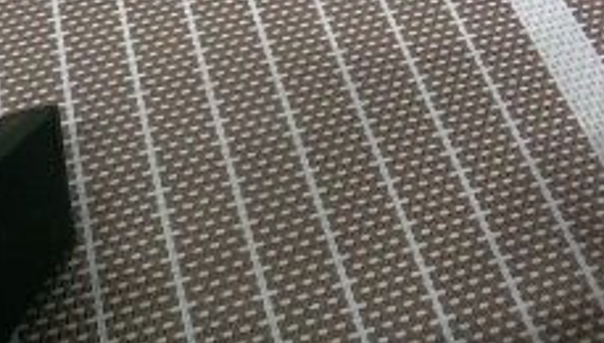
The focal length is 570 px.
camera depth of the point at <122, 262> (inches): 3.7
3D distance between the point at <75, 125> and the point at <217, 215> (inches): 1.2
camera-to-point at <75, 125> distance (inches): 4.1
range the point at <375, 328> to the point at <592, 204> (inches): 1.7
